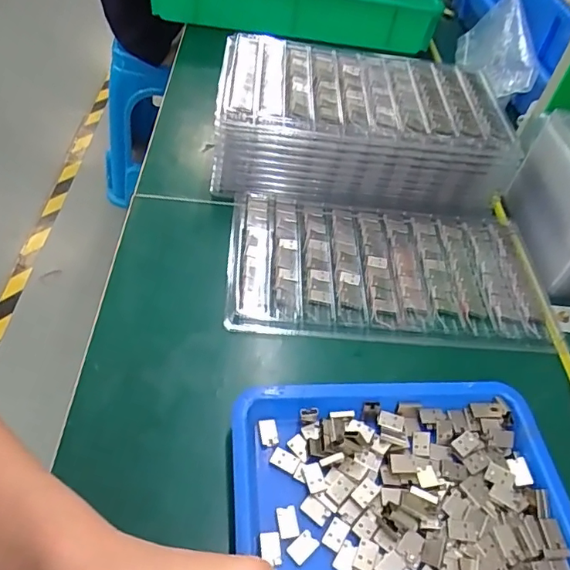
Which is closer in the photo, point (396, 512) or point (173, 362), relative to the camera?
point (396, 512)

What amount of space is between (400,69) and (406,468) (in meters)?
0.424

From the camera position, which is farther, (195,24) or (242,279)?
(195,24)

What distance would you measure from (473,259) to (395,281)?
88 millimetres

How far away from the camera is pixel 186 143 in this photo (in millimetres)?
589

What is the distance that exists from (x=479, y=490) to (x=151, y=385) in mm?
240

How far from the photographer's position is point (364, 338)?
425 mm

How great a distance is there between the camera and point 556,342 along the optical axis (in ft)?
1.448

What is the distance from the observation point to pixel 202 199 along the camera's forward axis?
53.6 cm

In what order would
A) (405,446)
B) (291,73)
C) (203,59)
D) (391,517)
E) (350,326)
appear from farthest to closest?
(203,59) > (291,73) > (350,326) > (405,446) > (391,517)

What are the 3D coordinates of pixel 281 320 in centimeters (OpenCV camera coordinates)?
(-0.3, 3.0, 42.7)

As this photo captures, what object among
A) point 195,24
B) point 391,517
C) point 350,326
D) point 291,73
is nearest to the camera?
point 391,517

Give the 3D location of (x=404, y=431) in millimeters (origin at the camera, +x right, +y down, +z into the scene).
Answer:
(86, 106, 369)

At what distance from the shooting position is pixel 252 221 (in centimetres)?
49.5

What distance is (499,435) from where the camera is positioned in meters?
0.365

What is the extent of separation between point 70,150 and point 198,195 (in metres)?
1.491

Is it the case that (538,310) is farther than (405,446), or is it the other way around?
(538,310)

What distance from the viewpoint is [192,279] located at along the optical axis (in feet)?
1.487

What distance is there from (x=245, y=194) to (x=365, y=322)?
192 millimetres

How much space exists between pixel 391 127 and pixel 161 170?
257 mm

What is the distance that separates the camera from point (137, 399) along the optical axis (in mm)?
371

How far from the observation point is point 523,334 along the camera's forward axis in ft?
1.469

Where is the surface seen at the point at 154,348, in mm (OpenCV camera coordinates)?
(-103, 50, 402)
